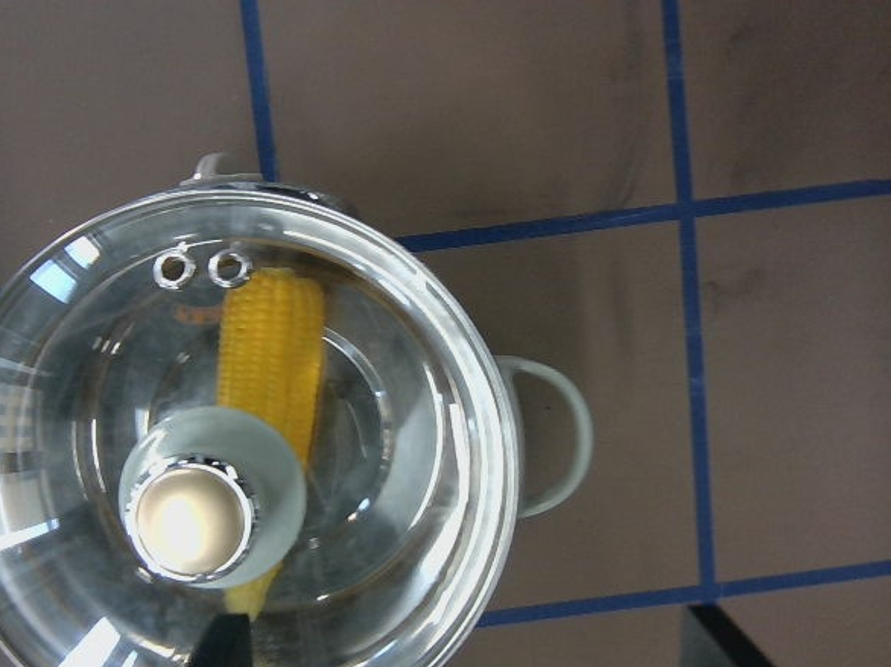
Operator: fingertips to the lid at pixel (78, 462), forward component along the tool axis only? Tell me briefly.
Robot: Roughly 17.0 cm ahead of the tips.
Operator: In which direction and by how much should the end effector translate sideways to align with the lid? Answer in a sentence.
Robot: It's 16.7 cm left.
